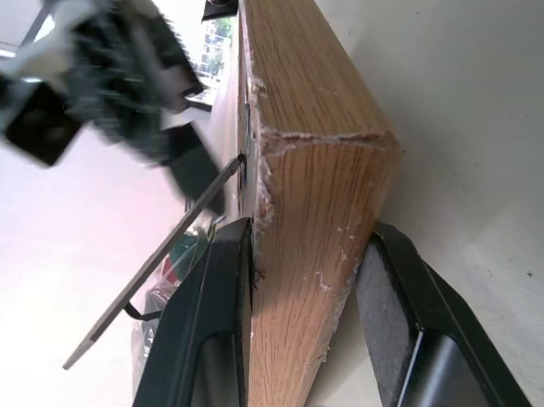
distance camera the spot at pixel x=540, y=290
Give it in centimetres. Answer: 7.0 centimeters.
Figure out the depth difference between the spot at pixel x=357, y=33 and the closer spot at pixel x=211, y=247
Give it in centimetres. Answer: 7.5 centimeters.
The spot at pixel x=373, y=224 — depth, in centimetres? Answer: 8.1 centimeters.
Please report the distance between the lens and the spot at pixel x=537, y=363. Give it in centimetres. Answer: 6.8 centimeters.
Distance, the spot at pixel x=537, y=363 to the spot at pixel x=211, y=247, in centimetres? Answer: 6.8 centimeters.
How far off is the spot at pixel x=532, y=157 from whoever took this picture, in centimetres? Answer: 7.5 centimeters.
